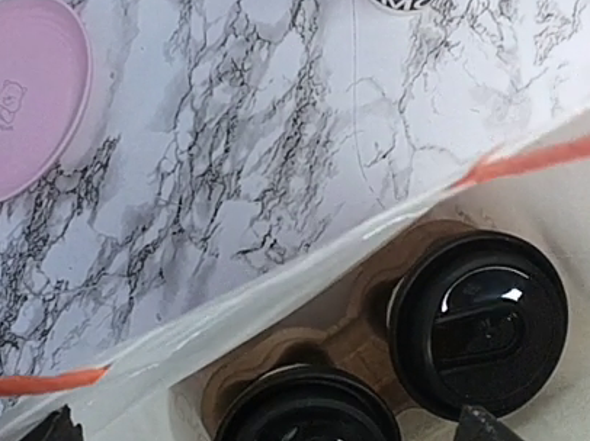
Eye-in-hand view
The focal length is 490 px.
Quick one: depth of point (35, 102)?
=> 37.0 centimeters from the camera.
Quick one: depth of point (250, 264)?
=> 34.5 centimeters from the camera.
Quick one: depth of point (246, 145)?
=> 35.7 centimeters from the camera.
Quick one: depth of point (310, 225)?
=> 34.6 centimeters from the camera.
Quick one: depth of point (207, 106)?
=> 36.3 centimeters from the camera.
Quick one: depth of point (538, 67)?
=> 35.0 centimeters from the camera.
how about point (179, 39), is it farther than 81 centimeters from the camera
=> no
What's the spatial distance between point (179, 39) and point (310, 225)?
=> About 18.5 centimeters, straight-line.
